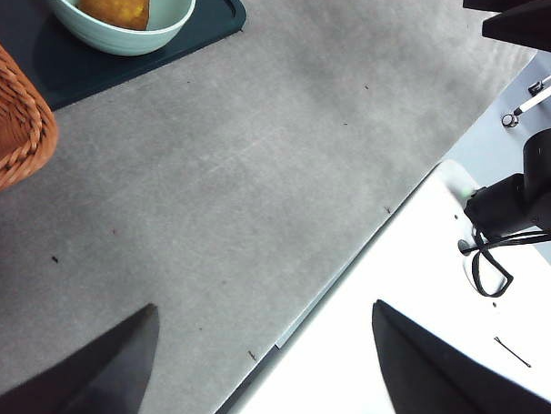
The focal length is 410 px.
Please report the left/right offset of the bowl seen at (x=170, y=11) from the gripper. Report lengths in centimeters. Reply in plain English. The lateral offset of the bowl seen at (x=170, y=11) from the gripper fingertips is 8.5 centimeters to the left.
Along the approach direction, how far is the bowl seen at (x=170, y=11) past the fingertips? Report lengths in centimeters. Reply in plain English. Along where the gripper points, the separation between its tips and the bowl seen at (x=170, y=11) is 29.4 centimeters.
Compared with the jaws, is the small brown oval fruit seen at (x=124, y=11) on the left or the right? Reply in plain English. To line up with the small brown oval fruit seen at (x=124, y=11), the gripper must shift left.
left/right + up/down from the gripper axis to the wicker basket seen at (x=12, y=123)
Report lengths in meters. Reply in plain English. To line the gripper up with the wicker basket seen at (x=12, y=123) in its own frame, it should move 0.158 meters to the left and 0.034 meters up.
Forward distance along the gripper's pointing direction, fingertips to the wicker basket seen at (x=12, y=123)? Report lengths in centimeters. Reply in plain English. Measured along the approach axis, the fingertips are short of the wicker basket seen at (x=12, y=123) by 15.5 centimeters.
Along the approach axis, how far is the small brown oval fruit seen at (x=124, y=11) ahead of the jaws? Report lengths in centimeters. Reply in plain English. Measured along the approach axis, the fingertips are short of the small brown oval fruit seen at (x=124, y=11) by 25.6 centimeters.
